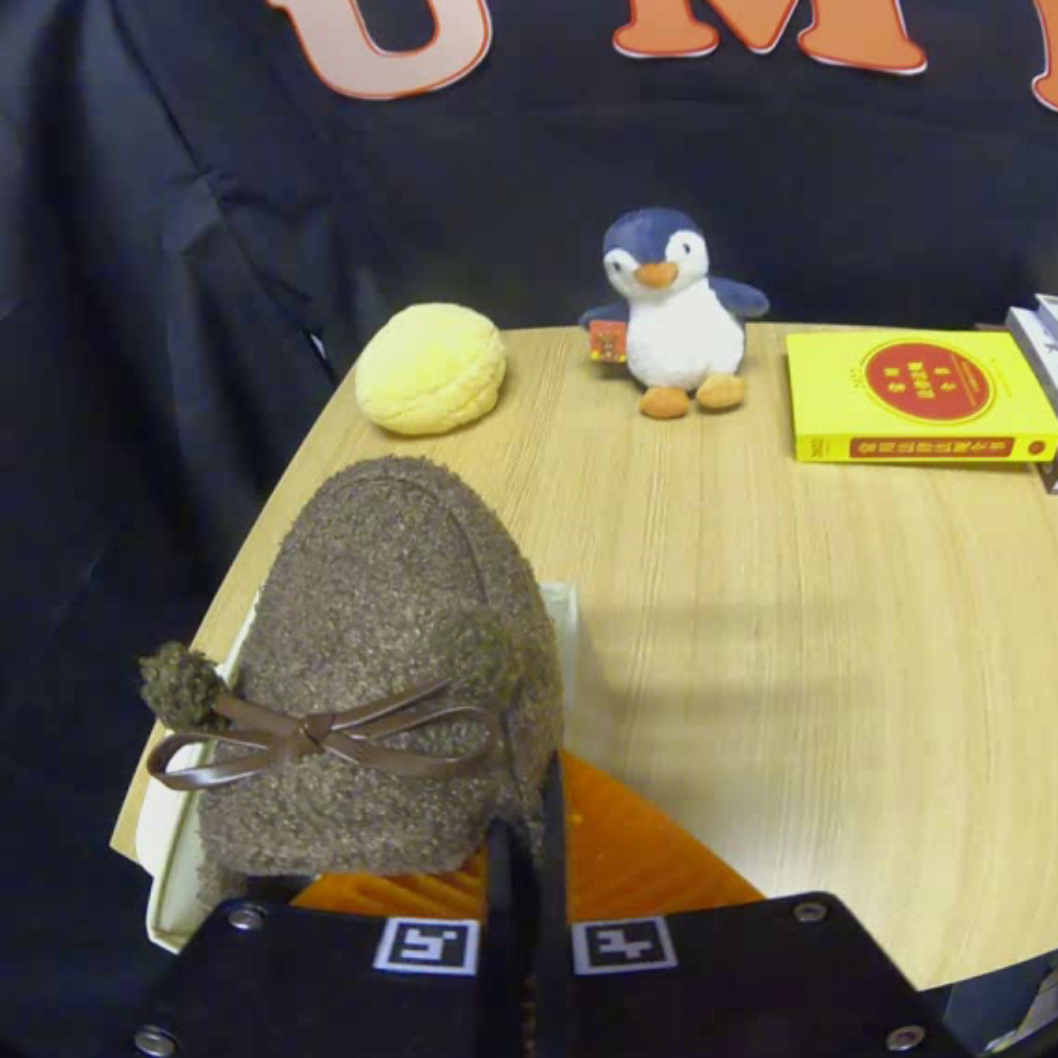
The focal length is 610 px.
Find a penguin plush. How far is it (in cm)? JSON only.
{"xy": [683, 307], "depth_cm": 54.2}
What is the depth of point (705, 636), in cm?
43.1
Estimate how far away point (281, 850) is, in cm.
9.4
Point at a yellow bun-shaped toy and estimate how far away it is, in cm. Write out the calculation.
Position in the image: (436, 354)
Edges: (356, 369), (504, 369)
Span in the image = 504 − 356 = 148 px
Actual span ≈ 15.6 cm
Depth = focal length × actual span ÷ span in the image = 610 × 15.6 ÷ 148 = 64.3 cm
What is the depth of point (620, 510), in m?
0.53
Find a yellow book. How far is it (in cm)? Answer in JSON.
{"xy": [915, 396], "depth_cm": 47.8}
